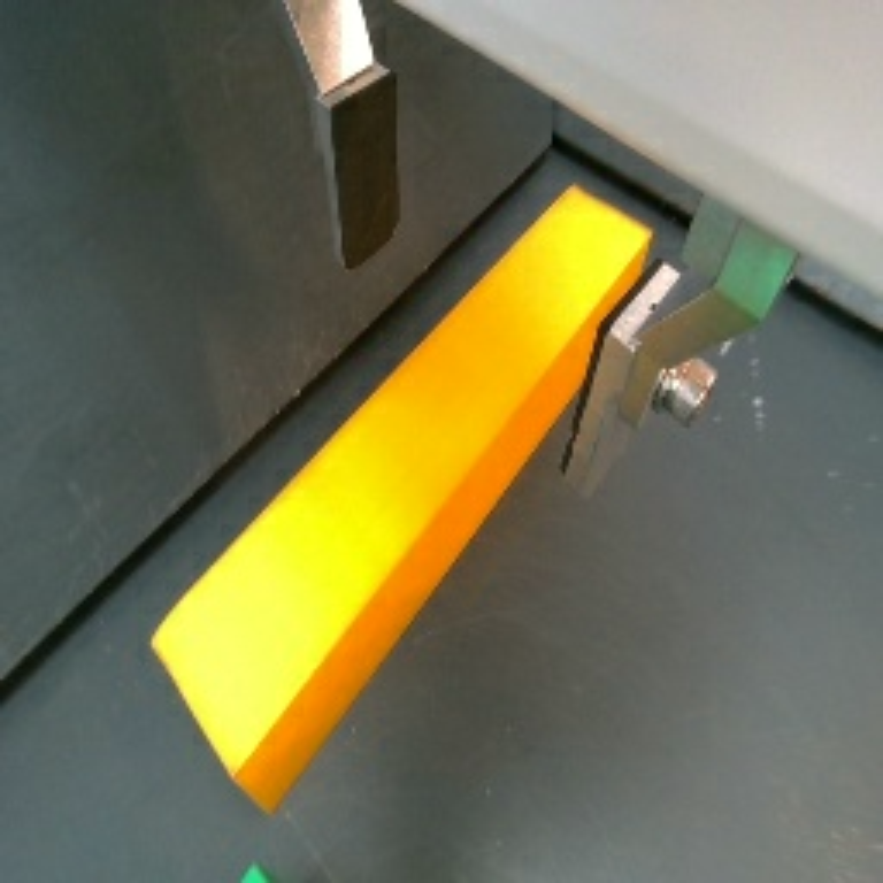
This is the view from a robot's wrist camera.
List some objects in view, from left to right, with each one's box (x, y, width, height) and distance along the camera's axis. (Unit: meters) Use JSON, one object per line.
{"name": "yellow rectangular block", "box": [152, 190, 496, 621], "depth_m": 0.135}
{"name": "green block", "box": [717, 224, 80, 97], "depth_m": 0.088}

